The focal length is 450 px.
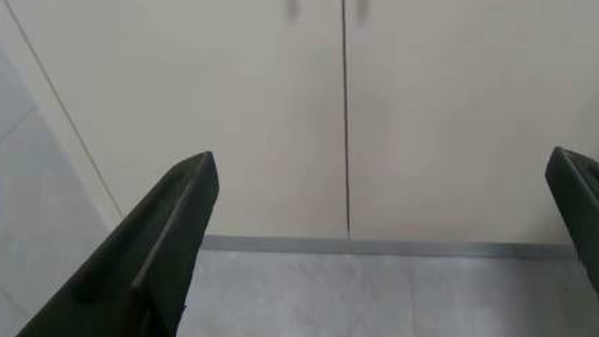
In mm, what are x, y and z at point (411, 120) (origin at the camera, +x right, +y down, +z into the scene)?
(142, -60, 554)

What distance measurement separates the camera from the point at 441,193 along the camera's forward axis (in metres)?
0.628

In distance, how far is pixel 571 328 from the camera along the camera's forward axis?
70.7cm

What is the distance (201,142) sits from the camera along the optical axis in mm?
624

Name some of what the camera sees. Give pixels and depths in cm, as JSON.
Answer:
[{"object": "cabinet doors", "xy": [354, 71], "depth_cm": 51.9}]

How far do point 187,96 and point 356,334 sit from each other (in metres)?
0.467

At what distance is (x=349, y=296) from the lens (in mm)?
791

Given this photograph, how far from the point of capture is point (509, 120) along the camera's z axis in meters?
0.532

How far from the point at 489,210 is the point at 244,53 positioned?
41.1 cm

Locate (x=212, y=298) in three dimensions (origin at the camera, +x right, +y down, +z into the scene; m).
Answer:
(-0.154, 0.233, 0.817)

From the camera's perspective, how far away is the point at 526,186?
59.5 cm

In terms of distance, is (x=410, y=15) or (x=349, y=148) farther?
(x=349, y=148)

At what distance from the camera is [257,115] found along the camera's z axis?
1.898ft

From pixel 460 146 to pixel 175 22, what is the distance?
37.4 centimetres

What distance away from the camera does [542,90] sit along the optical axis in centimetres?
50.0

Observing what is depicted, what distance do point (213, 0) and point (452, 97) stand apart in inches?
11.42

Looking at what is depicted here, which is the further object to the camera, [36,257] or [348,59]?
[36,257]
